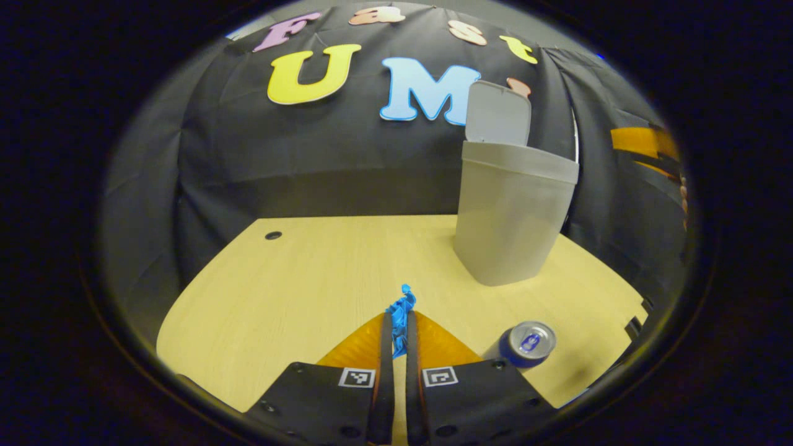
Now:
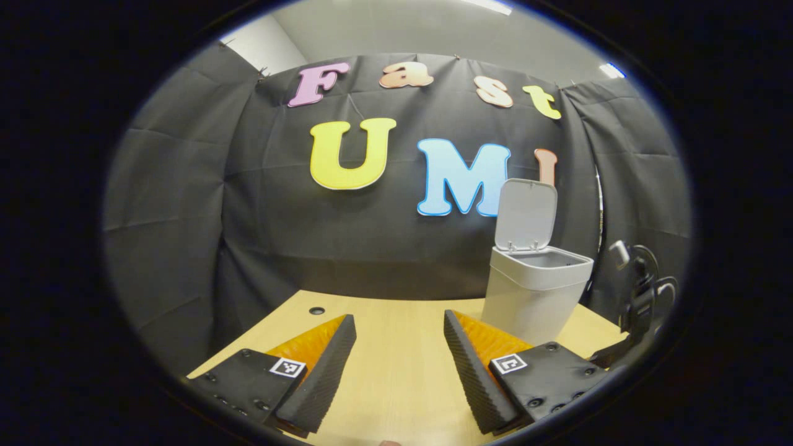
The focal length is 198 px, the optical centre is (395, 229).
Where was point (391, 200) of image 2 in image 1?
[352, 109]
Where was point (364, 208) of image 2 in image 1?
[323, 119]
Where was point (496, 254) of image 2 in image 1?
[468, 144]
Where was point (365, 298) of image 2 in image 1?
[326, 216]
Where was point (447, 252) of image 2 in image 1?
[413, 162]
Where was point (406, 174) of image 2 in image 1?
[369, 86]
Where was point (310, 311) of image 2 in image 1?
[266, 237]
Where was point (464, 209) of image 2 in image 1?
[431, 116]
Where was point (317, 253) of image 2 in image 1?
[273, 173]
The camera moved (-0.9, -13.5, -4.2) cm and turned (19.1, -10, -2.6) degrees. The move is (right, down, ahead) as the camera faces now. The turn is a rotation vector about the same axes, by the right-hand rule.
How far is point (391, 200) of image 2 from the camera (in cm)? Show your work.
Same point in image 1: (352, 109)
Lens distortion: too large to triangulate
Depth by eye ≈ 71.7 cm
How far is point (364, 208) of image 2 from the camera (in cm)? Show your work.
Same point in image 1: (323, 119)
Lens distortion: too large to triangulate
Depth by eye ≈ 71.8 cm
